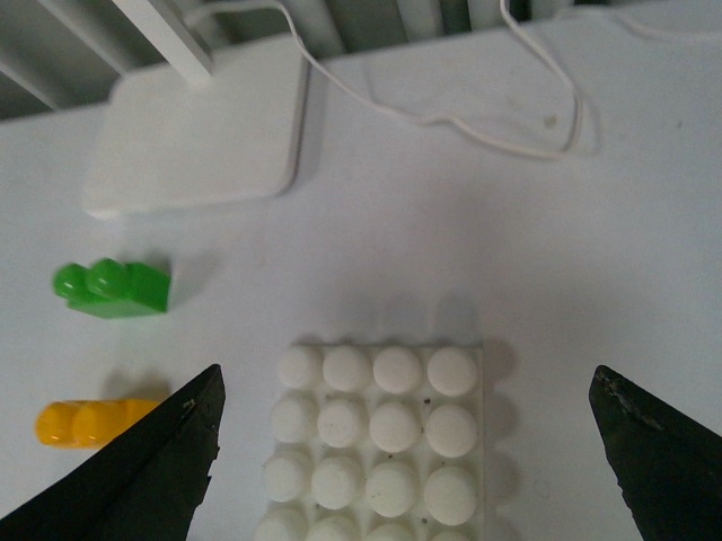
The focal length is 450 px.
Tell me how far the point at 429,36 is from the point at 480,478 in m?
0.356

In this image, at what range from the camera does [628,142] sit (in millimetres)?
288

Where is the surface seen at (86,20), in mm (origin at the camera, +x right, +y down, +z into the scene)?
(-274, -254, 442)

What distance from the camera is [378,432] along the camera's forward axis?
0.248m

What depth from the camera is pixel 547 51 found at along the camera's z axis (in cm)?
33.2

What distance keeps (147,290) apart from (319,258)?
0.133m

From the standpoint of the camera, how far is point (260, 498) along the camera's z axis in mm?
282

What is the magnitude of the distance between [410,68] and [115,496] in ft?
1.229

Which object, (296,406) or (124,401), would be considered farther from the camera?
(124,401)

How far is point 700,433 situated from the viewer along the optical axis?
0.076 meters

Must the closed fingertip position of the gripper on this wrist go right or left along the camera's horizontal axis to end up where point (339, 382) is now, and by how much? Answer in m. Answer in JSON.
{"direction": "left", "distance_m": 0.021}

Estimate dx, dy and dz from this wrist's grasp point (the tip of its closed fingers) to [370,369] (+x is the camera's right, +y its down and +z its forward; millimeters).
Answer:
(-2, 33, 168)

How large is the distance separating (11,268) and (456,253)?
0.437 m

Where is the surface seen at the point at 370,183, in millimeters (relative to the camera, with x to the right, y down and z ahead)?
(7, -71, 341)

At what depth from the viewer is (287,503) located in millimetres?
261

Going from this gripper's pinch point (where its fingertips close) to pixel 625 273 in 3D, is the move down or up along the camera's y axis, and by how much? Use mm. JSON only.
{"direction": "up", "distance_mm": 24}

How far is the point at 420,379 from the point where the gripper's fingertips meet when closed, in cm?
16.2

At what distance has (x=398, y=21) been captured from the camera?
1.339 ft

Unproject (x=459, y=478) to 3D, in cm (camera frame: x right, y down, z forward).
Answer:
(5.0, 10.4, 22.9)

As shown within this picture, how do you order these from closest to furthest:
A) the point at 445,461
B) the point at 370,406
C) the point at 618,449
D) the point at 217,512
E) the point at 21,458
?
the point at 618,449
the point at 445,461
the point at 370,406
the point at 217,512
the point at 21,458

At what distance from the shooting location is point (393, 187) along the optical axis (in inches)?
13.12

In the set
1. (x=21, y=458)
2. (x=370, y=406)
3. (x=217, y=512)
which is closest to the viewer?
(x=370, y=406)

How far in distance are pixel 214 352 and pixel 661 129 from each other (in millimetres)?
339

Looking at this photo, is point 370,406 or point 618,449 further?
point 370,406

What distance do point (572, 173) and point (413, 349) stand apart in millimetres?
156

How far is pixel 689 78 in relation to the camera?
0.290 meters

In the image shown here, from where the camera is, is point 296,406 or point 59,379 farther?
point 59,379
